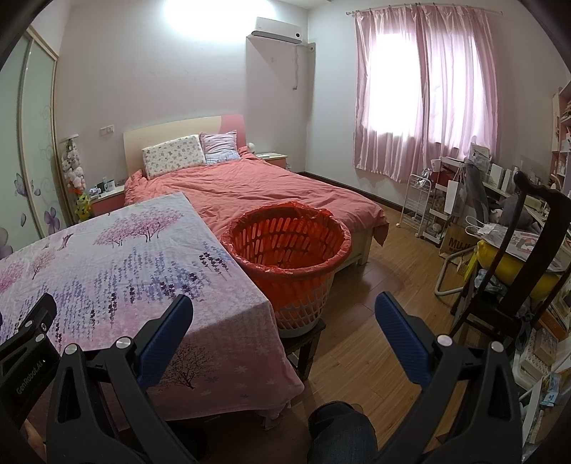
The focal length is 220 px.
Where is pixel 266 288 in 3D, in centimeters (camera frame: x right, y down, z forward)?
(-3.2, 9.5, 36.5)

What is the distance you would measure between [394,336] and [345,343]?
1019 millimetres

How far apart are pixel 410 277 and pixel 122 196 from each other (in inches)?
101.05

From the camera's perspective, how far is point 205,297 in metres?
0.283

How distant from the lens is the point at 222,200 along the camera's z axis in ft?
4.200

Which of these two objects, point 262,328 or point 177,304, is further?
point 262,328

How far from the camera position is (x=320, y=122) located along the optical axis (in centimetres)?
291.5

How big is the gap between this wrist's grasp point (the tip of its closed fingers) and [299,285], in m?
0.240

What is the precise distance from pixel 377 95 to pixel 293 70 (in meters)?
1.356

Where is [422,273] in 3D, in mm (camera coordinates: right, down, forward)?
(1003, 305, 1371)

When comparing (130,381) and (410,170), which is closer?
(130,381)

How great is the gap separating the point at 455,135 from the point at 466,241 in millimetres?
1032

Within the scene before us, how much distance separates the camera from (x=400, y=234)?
6.143ft

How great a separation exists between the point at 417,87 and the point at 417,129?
473 millimetres

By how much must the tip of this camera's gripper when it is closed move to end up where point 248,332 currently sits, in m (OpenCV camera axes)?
(-0.050, 0.098, 0.142)

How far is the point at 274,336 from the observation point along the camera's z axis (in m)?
0.295

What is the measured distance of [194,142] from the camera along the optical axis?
2.089 metres

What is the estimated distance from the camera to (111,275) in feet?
0.998

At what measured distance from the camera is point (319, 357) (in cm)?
88.3

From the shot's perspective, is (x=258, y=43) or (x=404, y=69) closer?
(x=404, y=69)

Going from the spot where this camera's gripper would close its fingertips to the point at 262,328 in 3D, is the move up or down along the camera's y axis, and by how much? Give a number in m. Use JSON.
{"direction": "down", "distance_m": 0.096}

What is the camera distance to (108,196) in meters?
1.590

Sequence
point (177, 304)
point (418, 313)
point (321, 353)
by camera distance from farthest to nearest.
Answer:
1. point (418, 313)
2. point (321, 353)
3. point (177, 304)

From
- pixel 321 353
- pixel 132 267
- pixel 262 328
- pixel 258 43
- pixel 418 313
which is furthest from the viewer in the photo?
pixel 258 43

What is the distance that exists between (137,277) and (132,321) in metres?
0.099

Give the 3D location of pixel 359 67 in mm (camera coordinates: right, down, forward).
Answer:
(892, -1990, 2008)

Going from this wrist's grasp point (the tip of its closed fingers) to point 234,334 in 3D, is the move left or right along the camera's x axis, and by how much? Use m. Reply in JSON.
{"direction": "left", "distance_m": 0.068}
